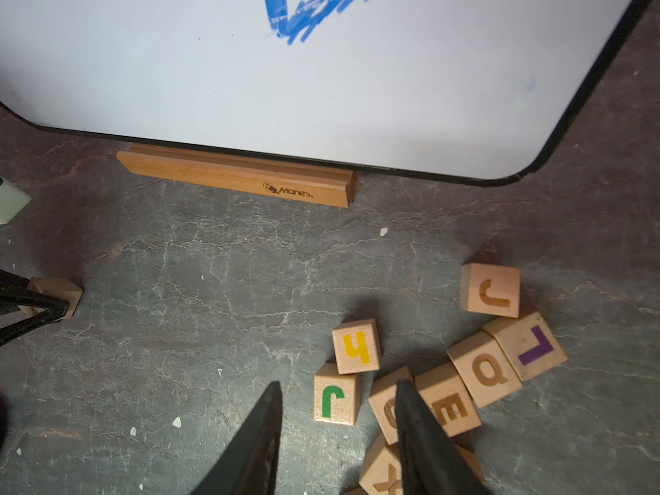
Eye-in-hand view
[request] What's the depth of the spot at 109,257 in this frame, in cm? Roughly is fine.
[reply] 29 cm
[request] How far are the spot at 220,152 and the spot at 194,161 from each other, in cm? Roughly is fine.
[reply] 2 cm
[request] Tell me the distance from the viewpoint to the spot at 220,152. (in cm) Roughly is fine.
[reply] 21 cm
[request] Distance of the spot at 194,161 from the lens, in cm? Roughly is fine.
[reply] 20 cm
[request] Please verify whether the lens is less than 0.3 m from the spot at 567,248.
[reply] yes
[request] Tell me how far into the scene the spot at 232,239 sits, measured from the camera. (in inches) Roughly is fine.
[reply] 10 in
